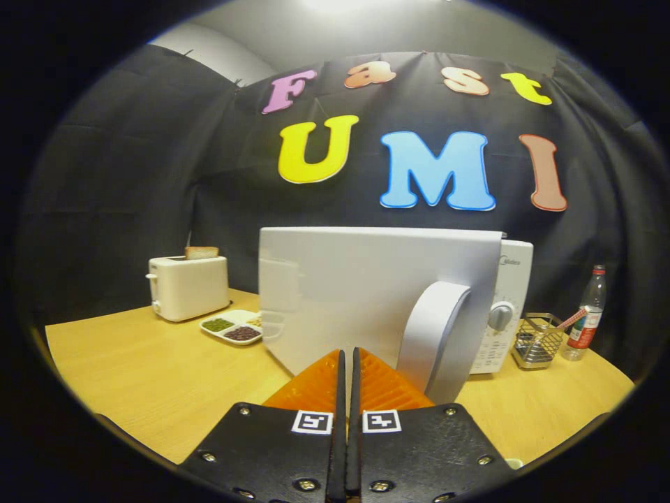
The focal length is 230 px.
Depth reading at the point at <396, 167>?
62.1 centimeters

What's the straight distance from the point at <197, 318> over to the point at <430, 193>?
73.3 centimeters

Which has the lower depth value, the point at <257, 366> or the white box-shaped microwave at <517, 279>?
the white box-shaped microwave at <517, 279>

Is the white two-slot toaster at <189, 286> further away from the camera than the round grey dial at <500, 316>?
yes

